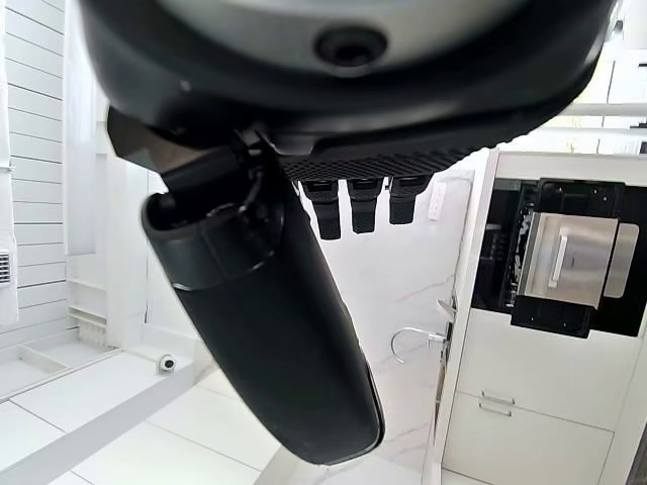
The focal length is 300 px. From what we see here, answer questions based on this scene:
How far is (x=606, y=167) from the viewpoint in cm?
110.3

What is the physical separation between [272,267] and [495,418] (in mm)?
1639

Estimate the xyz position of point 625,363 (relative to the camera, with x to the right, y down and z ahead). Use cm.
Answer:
(115.0, 41.1, 114.1)

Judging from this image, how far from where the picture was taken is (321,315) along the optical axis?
0.07 m

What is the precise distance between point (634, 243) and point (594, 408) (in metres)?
0.66

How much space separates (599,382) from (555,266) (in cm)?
58.8

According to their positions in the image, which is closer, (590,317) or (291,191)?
(291,191)

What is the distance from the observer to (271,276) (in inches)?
2.60

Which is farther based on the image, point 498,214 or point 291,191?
point 498,214

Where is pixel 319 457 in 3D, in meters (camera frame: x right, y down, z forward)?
(-0.001, 0.063, 0.095)

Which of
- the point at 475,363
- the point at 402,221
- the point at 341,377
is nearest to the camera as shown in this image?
the point at 341,377

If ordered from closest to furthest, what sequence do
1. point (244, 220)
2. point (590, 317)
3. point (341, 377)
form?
point (244, 220), point (341, 377), point (590, 317)

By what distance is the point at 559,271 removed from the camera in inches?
39.13

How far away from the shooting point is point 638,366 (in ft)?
3.69

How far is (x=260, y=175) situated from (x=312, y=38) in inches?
1.01

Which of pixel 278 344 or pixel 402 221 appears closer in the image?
pixel 278 344

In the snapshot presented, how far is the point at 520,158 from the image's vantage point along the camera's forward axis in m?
1.20

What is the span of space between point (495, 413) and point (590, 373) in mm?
401

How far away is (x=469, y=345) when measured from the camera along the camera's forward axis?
1340 mm

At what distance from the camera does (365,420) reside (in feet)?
0.30

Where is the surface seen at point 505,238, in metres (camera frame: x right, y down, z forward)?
(0.747, -0.066, 1.242)

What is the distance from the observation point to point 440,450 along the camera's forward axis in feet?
4.57

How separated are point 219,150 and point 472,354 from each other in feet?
4.98
